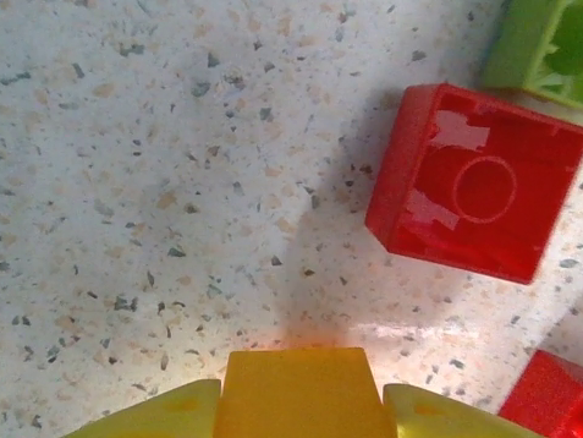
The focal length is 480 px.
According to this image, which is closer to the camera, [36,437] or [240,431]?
[240,431]

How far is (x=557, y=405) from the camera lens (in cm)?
11.1

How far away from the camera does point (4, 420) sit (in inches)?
4.59

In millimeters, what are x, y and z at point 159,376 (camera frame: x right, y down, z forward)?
(-33, 39, 117)

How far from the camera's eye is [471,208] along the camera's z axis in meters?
0.093

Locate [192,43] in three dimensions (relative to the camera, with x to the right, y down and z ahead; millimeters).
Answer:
(-20, -36, 99)

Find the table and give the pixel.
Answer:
(92, 186)

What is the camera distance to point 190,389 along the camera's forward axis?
85 mm

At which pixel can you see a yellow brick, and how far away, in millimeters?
(297,437), 78 millimeters

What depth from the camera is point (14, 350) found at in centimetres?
11.2

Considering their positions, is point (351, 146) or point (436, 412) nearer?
point (436, 412)

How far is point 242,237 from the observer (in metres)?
0.110

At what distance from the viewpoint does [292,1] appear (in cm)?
9.9

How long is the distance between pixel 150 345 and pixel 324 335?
43 millimetres

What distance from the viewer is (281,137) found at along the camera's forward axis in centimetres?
10.6

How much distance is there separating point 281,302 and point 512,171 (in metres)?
0.059

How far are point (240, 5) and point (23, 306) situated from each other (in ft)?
0.272

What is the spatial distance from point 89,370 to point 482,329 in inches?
3.91

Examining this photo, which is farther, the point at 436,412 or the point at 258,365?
the point at 258,365
